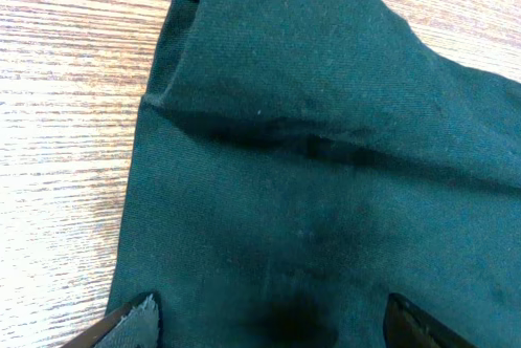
gripper to the black fabric @ [357, 179]: go left or go right?

right

From where this photo was taken, how far away is the black fabric @ [357, 179]? [inches] Spell it out.

five inches

